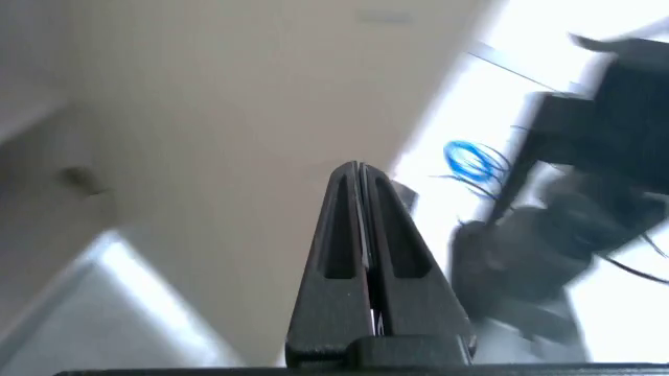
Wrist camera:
i need the depth for the point at column 40, row 212
A. 55.9 centimetres
B. 25.5 centimetres
A. 55.9 centimetres
